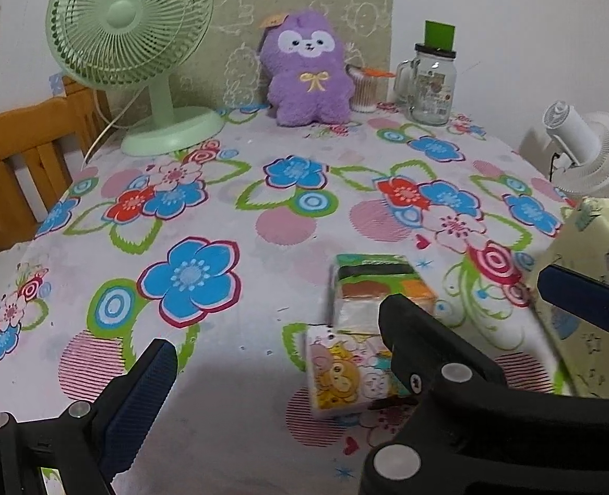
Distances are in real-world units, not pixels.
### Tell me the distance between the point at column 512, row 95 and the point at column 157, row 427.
909 millimeters.

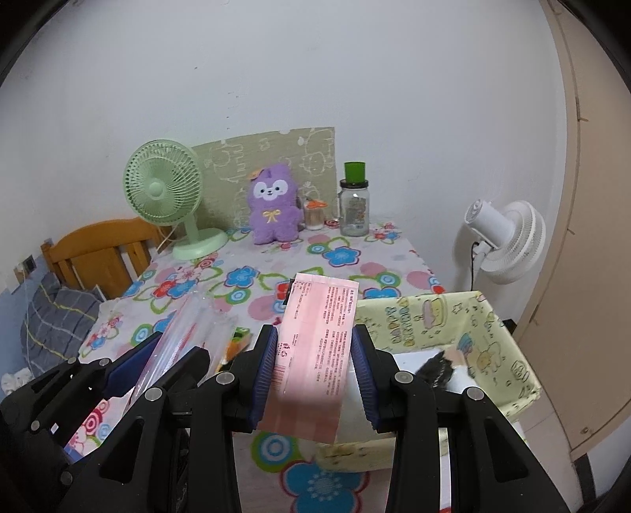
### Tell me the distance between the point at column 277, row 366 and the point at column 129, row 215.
909 millimeters.

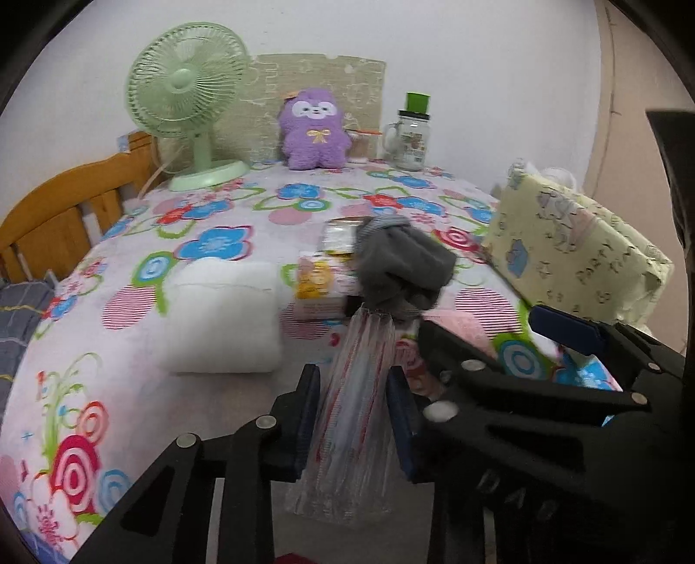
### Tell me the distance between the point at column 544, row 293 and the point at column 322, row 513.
210 millimeters.

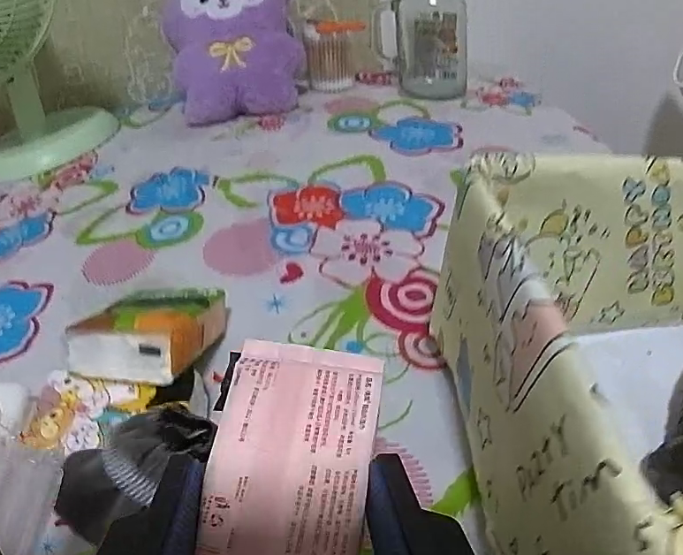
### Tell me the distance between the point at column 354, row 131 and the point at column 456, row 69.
143 millimeters.

